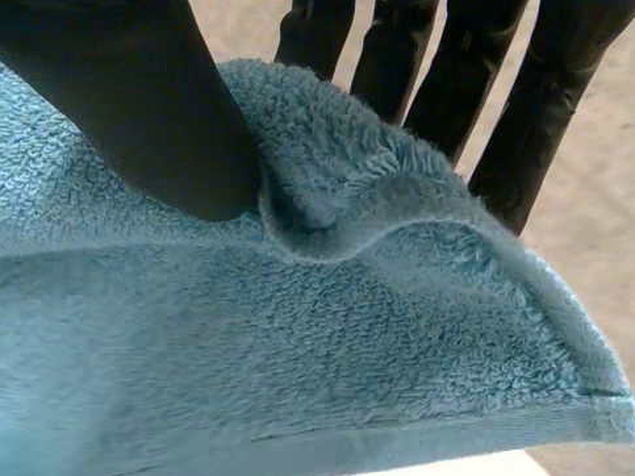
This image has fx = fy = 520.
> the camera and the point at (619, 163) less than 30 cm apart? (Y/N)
N.
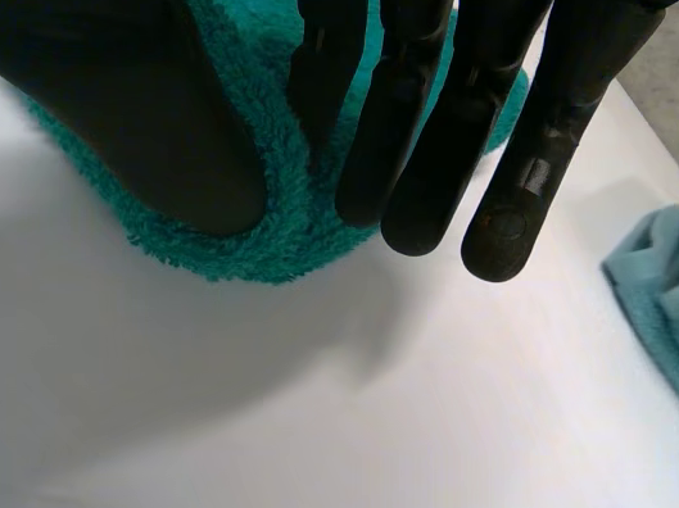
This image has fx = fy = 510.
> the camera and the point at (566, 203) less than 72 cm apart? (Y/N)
Y.
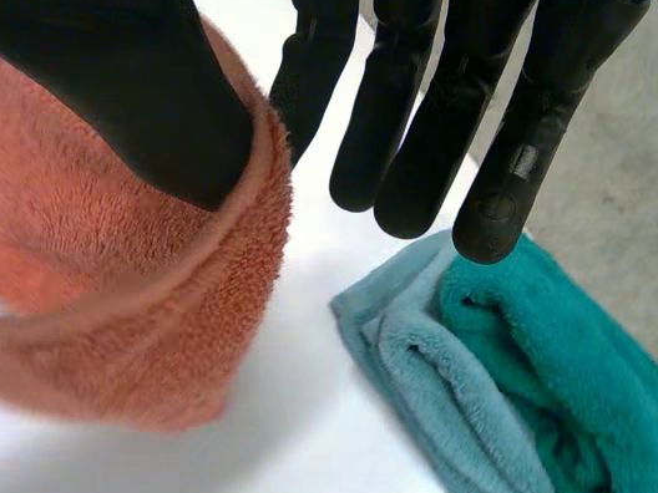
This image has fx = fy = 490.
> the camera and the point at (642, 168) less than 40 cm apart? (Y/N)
N.
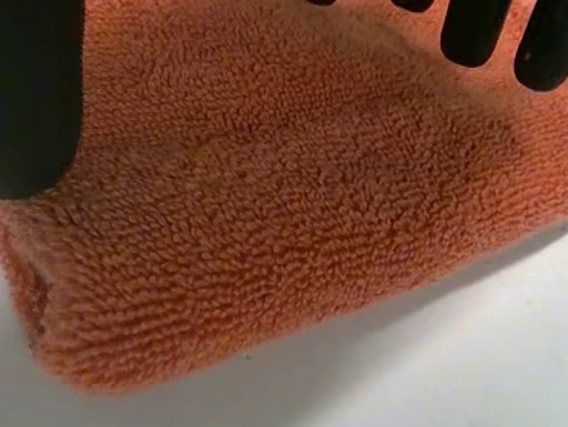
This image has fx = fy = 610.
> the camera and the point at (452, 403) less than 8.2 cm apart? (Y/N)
N.
